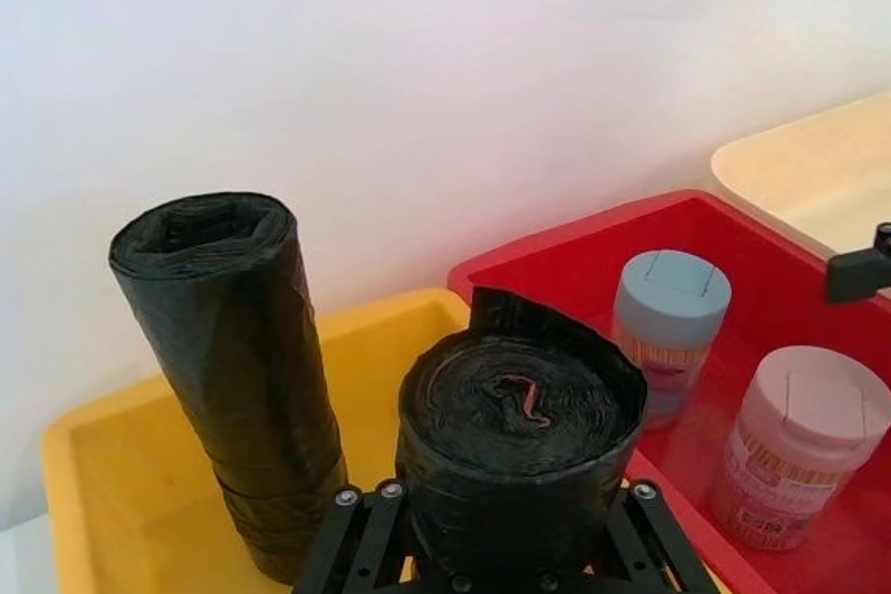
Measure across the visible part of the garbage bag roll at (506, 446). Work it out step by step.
Actual span ≈ 4.5 cm
Endpoints: (399, 409), (618, 485)
Span in pixels = √((618 − 399)² + (485 − 409)²) = 232 px
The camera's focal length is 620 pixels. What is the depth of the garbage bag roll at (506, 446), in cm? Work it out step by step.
Distance from the camera = focal length × actual span ÷ span in pixels = 620 × 4.5 ÷ 232 = 12.0 cm
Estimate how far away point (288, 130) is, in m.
0.249
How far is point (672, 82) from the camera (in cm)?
37.5
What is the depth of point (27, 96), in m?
0.192
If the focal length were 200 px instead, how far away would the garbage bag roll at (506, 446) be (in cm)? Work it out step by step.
Distance from the camera = focal length × actual span ÷ span in pixels = 200 × 4.5 ÷ 232 = 3.9 cm
